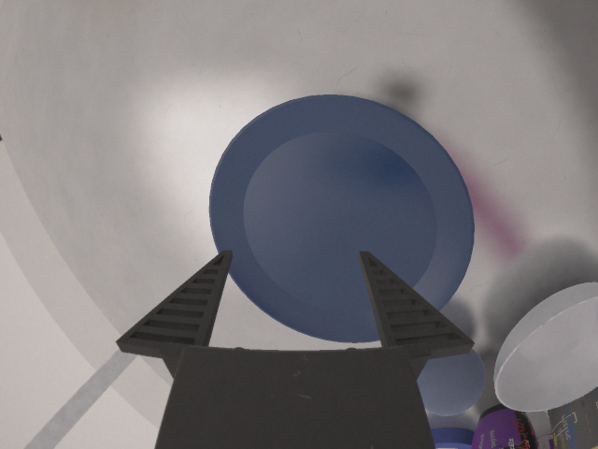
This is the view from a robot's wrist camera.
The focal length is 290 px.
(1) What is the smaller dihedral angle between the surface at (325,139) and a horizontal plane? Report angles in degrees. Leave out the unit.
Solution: 0
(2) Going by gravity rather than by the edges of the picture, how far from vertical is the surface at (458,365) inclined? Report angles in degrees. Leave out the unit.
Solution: 16
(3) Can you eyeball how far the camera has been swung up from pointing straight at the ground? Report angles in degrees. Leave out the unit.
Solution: 31
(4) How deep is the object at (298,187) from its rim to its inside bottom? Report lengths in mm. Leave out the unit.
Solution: 14
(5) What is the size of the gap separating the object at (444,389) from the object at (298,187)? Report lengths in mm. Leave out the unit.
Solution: 29
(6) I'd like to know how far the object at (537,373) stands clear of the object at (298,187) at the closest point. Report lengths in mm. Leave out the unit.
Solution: 64
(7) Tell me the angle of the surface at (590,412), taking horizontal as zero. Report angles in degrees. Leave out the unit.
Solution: 90
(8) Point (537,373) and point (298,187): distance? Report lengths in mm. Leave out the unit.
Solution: 304
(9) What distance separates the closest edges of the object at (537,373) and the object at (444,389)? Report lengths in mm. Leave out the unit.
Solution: 7
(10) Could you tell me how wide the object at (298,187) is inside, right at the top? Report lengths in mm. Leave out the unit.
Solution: 201
